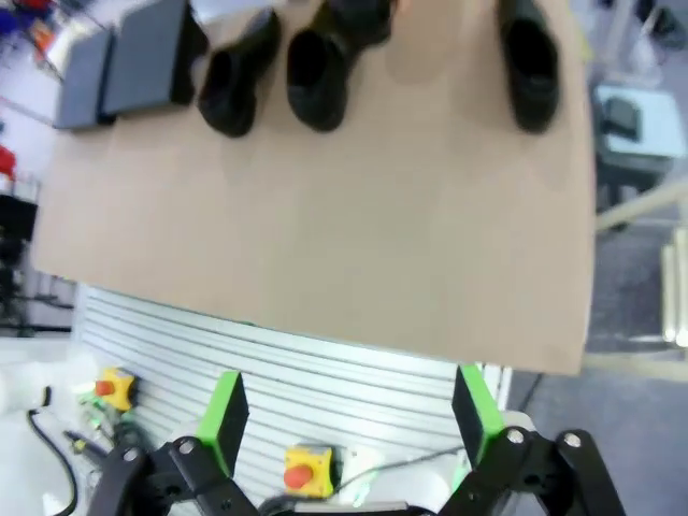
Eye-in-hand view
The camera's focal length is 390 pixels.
Operator: I need to know which is nearer the camera, the spot at (590, 334) or the spot at (229, 273).
Robot: the spot at (229, 273)
Operator: Camera-wise, the spot at (452, 210) or the spot at (570, 386), which is closer?
Robot: the spot at (452, 210)
Operator: Distance, the spot at (590, 334) to the spot at (229, 273)?
Robot: 118.7 cm
Operator: what is distance of the spot at (321, 391) to the camera
Robot: 64.9 cm
Operator: is the spot at (513, 230) further away than 30 cm from cam
True or false?
Robot: true
Operator: What's the camera's distance to the spot at (420, 184)?
Robot: 50.2 cm
Operator: Taking depth into account, what's the distance between the spot at (513, 230) and the spot at (570, 386)?
Robot: 99.0 cm
